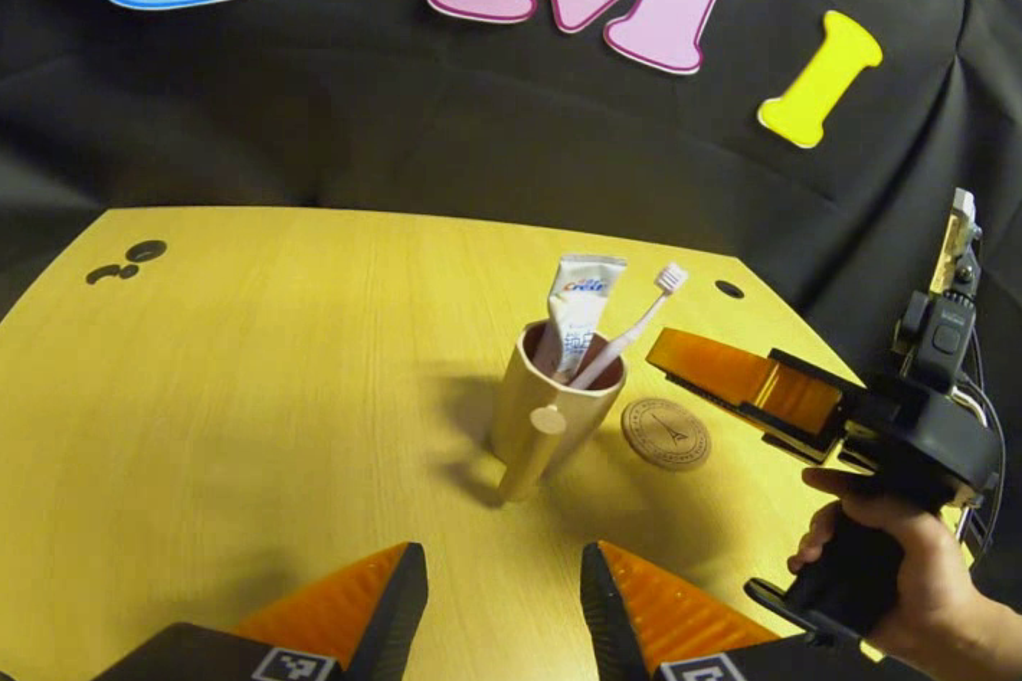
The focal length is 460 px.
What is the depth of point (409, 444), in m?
0.330
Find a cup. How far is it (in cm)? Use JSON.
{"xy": [544, 421], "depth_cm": 25.1}
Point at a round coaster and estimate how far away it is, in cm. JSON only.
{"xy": [665, 432], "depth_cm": 40.8}
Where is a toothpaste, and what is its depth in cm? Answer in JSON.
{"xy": [589, 274], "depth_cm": 27.6}
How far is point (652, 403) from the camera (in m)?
0.434
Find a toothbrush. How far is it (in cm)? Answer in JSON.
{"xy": [671, 277], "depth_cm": 29.2}
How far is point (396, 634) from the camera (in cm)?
9.2
